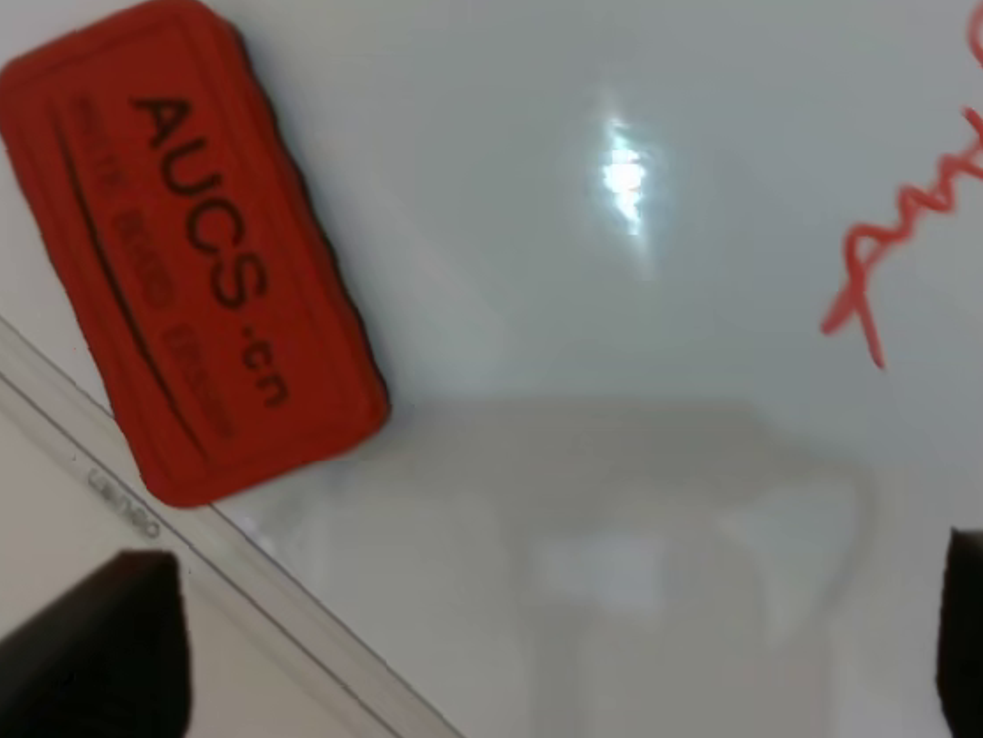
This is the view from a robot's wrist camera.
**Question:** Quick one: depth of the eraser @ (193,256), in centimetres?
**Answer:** Approximately 24.0 cm

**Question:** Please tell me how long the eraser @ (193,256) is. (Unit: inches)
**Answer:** Approximately 4.2 in

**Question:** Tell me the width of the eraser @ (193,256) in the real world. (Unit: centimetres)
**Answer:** Approximately 5.7 cm

